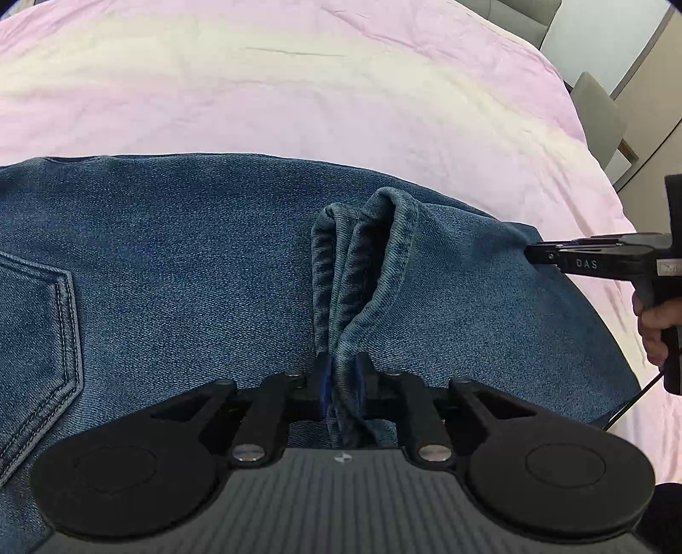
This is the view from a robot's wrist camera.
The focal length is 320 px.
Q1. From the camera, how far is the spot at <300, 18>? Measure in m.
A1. 0.450

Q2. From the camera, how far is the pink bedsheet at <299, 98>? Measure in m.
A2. 0.298

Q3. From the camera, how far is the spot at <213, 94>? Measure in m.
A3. 0.261

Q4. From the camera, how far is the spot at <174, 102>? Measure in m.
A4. 0.240

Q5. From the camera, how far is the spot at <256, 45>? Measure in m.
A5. 0.345

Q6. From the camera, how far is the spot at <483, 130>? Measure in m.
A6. 0.423

